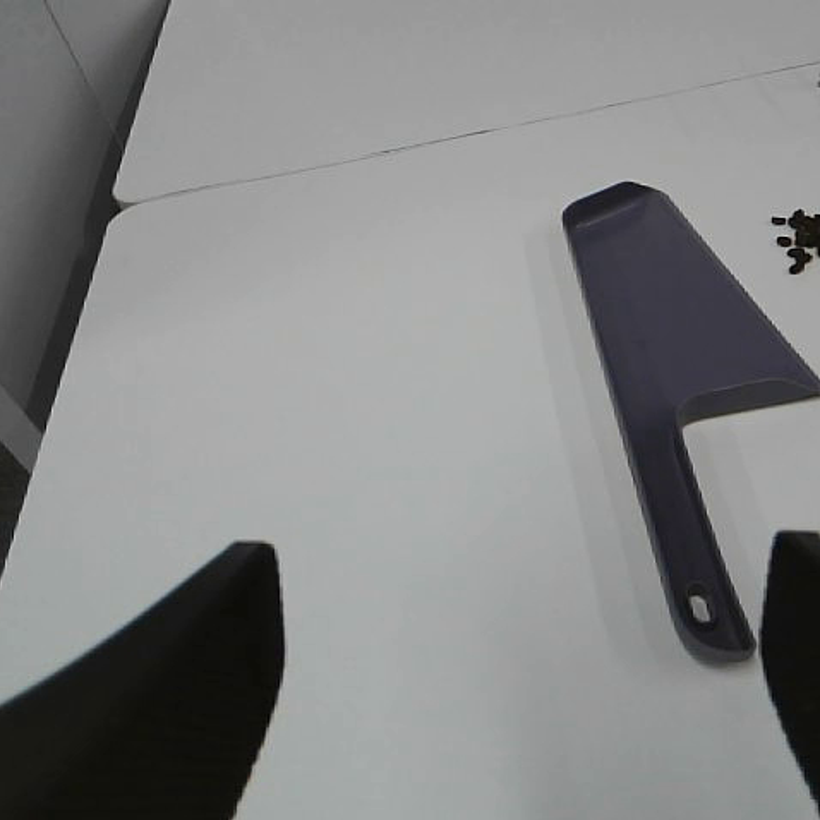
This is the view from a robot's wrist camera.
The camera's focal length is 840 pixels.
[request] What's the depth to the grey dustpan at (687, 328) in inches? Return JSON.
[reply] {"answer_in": 19.1}
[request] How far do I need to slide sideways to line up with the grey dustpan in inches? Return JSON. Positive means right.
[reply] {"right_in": 4.0}
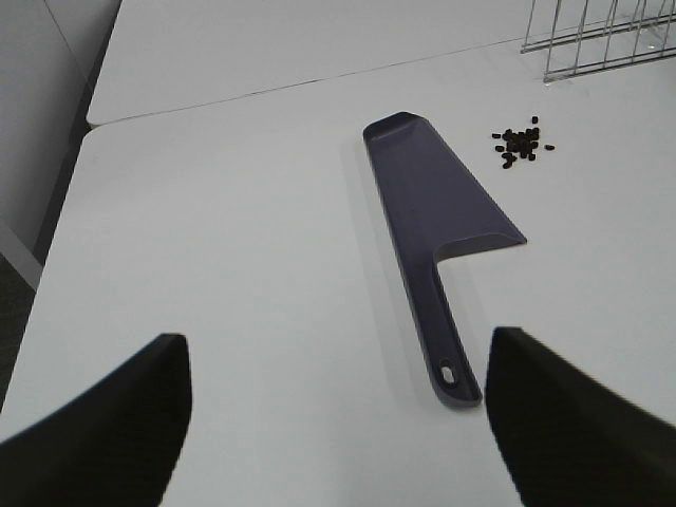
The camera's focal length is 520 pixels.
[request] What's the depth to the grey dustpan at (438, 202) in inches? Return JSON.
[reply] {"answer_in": 19.1}
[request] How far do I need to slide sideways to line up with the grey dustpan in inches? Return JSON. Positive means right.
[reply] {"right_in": 4.0}
